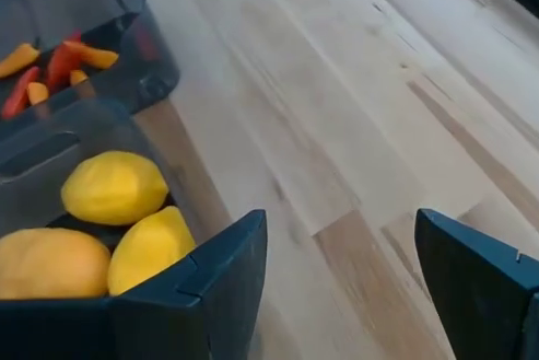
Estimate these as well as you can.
> As pictured, is the small orange pepper at (37, 90) to the right or the left of the gripper fingers?
(a) right
(b) left
(b)
> fingertips to the left of the small red pepper at (15, 103)?
(a) Yes
(b) No
(b)
